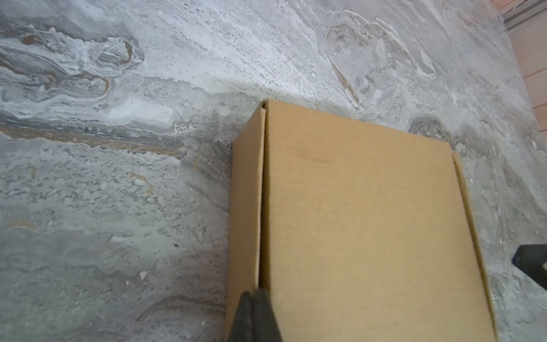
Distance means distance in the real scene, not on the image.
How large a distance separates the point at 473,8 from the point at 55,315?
715mm

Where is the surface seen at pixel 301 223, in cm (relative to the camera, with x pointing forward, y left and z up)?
(10.8, -1.2, -2.2)

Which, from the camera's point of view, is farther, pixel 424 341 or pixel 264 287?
pixel 424 341

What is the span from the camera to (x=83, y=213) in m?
0.109

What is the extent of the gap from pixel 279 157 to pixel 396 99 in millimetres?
221

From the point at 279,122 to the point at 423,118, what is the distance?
9.96 inches

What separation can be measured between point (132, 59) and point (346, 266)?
15.8cm

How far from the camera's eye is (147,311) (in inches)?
4.55

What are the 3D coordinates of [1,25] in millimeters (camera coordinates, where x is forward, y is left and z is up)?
(105, 135, 68)

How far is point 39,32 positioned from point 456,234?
10.13 inches

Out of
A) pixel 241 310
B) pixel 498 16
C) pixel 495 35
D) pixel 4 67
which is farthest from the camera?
pixel 498 16

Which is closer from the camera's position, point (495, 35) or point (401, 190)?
point (401, 190)

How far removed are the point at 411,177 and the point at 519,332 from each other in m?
0.318

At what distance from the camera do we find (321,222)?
0.113 m

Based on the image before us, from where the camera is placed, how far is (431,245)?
0.142 metres

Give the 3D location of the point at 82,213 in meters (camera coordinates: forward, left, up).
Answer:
(0.109, 0.094, -0.019)

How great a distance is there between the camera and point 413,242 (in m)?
0.136

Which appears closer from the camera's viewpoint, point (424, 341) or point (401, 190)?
point (424, 341)

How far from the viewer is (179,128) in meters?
0.142

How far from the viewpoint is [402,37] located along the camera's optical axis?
12.41 inches

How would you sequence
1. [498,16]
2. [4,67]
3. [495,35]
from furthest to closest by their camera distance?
1. [498,16]
2. [495,35]
3. [4,67]

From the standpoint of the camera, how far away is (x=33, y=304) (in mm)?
94

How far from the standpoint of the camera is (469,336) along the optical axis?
0.441 ft
